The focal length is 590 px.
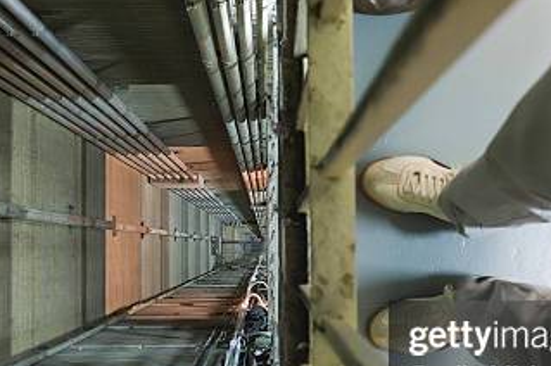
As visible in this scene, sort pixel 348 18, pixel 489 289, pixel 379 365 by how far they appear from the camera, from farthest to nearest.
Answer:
pixel 489 289 → pixel 348 18 → pixel 379 365

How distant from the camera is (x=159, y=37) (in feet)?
18.6

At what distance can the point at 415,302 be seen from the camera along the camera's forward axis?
6.68ft

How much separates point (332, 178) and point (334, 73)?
225mm

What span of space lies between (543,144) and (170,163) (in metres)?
11.3

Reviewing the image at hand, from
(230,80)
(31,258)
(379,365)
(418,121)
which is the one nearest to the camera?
(379,365)

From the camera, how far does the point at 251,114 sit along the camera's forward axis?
23.7 ft

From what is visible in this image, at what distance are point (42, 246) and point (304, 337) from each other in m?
6.97

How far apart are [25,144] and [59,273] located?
195cm

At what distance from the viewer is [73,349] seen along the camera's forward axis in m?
7.44

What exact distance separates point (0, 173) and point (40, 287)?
171 centimetres

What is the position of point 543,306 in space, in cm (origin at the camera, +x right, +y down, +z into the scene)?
(60, 28, 129)

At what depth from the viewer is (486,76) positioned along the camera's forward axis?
229cm

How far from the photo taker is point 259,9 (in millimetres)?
4490

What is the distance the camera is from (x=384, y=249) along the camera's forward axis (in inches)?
85.7

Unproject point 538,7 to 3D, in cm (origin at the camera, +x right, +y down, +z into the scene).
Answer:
(100, -66, 229)

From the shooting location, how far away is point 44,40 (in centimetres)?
513

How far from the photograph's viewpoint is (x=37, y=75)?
20.2ft

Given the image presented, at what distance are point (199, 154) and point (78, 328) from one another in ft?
12.3

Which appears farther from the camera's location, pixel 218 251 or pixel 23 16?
pixel 218 251

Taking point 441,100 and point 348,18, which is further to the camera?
point 441,100

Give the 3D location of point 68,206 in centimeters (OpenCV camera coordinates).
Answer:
(-296, 35, 855)

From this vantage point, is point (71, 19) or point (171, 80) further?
point (171, 80)
